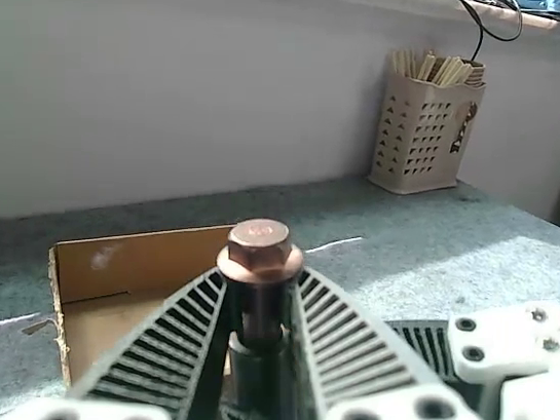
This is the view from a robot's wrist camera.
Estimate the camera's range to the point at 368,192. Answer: ~65.3 centimetres
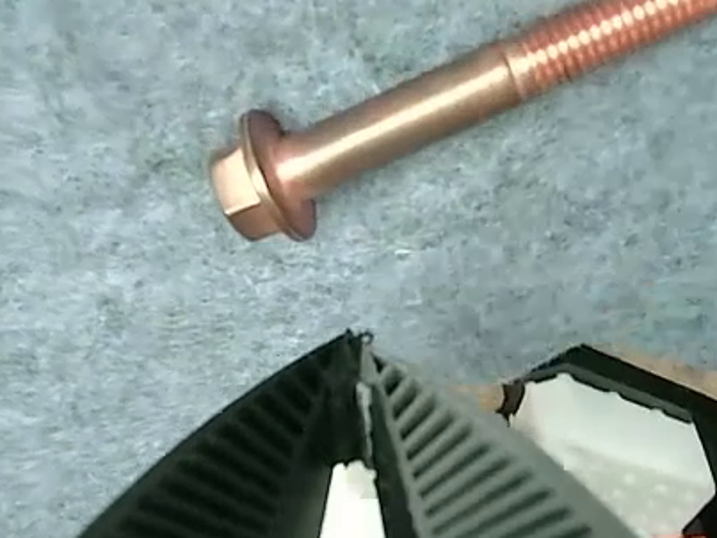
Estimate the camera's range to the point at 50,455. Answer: ~20.2 centimetres
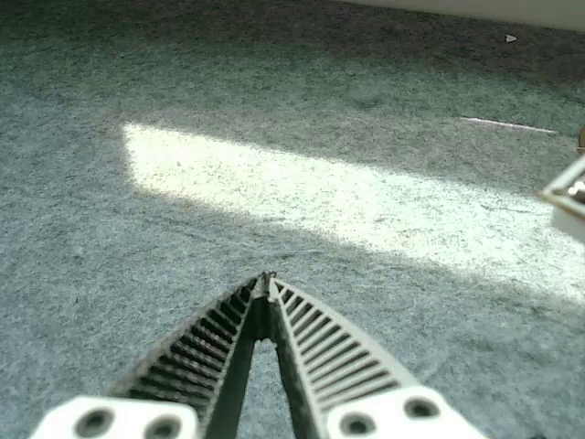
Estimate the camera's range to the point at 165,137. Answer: ~28.7 centimetres
